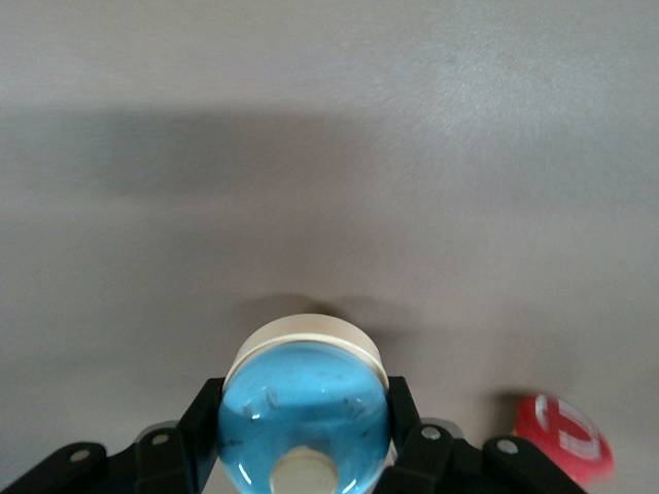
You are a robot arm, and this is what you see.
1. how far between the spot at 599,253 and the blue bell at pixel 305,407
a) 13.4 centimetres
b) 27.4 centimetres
a)
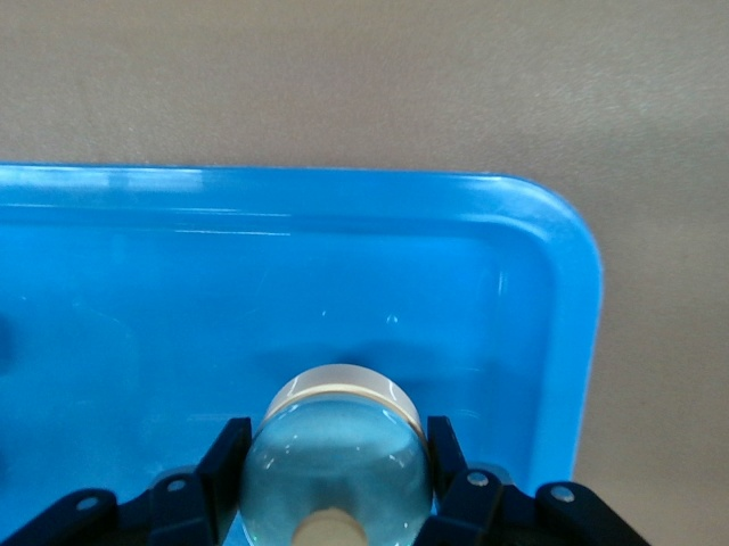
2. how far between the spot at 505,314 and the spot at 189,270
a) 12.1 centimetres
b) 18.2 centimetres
a)
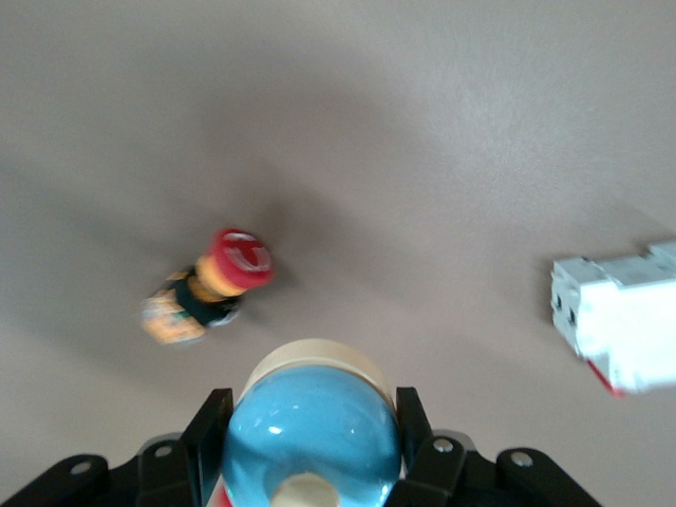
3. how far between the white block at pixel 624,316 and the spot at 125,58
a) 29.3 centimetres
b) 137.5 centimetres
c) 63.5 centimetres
a)
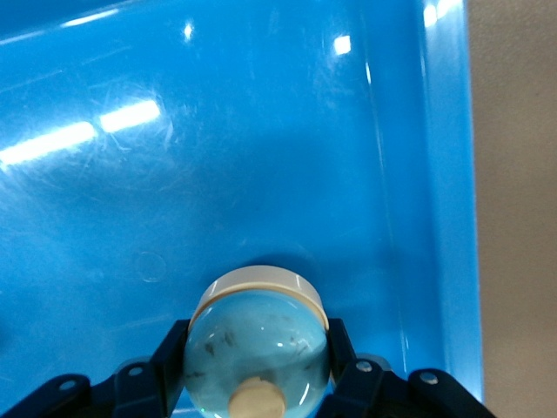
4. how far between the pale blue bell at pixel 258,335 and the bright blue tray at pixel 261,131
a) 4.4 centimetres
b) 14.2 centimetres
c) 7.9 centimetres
c)
